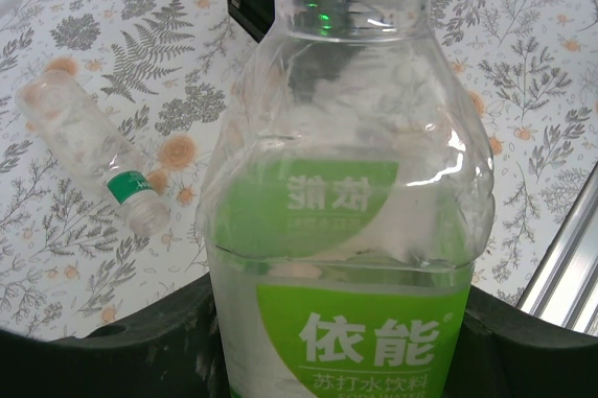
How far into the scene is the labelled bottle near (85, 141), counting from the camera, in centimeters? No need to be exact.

~40 cm.

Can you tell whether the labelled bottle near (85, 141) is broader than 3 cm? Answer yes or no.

Yes.

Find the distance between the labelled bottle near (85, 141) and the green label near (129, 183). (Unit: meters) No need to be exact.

~0.06 m.

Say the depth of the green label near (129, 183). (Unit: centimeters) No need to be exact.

~39 cm.

